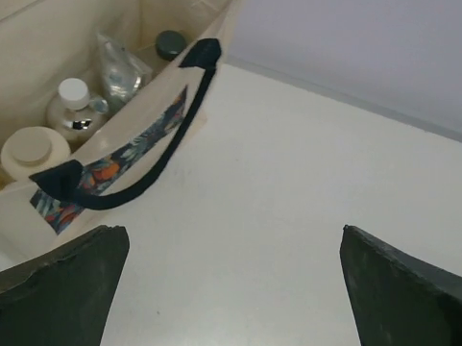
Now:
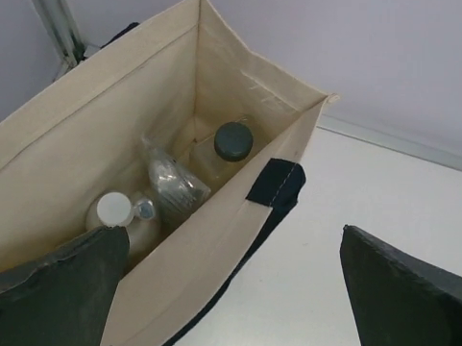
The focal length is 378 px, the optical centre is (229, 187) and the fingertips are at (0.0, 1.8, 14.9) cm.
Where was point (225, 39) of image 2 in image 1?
out of view
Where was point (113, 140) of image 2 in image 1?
[74, 35]
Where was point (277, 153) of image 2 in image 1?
[201, 37]
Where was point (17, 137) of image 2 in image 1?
out of view
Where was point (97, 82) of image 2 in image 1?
out of view
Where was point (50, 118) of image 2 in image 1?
out of view
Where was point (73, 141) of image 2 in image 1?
[41, 24]
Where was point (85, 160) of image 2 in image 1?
[50, 47]
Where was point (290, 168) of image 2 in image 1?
[210, 42]
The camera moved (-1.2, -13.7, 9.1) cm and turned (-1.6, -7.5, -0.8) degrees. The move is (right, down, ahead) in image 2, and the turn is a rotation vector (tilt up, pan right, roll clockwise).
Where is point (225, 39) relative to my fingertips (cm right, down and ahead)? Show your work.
Match in image 1: out of view, so can't triangulate
Depth ~ 29.9 cm
Right of the camera = (x - centre x) * depth / focal length = (225 - 229) * 29.9 / 378 = -0.3 cm
Down from the camera = (y - centre y) * depth / focal length = (39 - 187) * 29.9 / 378 = -11.7 cm
Offset = (right, down, depth) - fingertips = (-0.3, -11.7, 29.9) - (0.0, 1.8, 14.9) = (-0.3, -13.5, 15.0) cm
Is that point where the fingertips would close? no
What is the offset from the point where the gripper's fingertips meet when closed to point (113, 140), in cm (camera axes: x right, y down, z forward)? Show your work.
Match in image 1: (74, 35)
Lens distortion: small
With the camera's turn undone = (74, 35) rotated by (1.6, 7.5, 0.8) degrees = (130, 28)
Parallax in y = 28 - 140 = -112 px
Pixels from centre = 28 - 187 = -159 px
Depth = (focal length * move down - pixels from centre * move ahead) / parallax = (378 * (-13.7) - (-159) * 9.1) / (-112) = (-5178.6 - (-1446.9)) / (-112) = -3731.7 / (-112) = 33.3 cm
Right of the camera = (x - centre x) * depth / focal length = (113 - 229) * 33.3 / 378 = -10.2 cm
Down from the camera = (y - centre y) * depth / focal length = (140 - 187) * 33.3 / 378 = -4.1 cm
Offset = (right, down, depth) - fingertips = (-10.2, -4.1, 33.3) - (0.0, 1.8, 14.9) = (-10.2, -5.9, 18.4) cm
Is that point where the fingertips would close? no
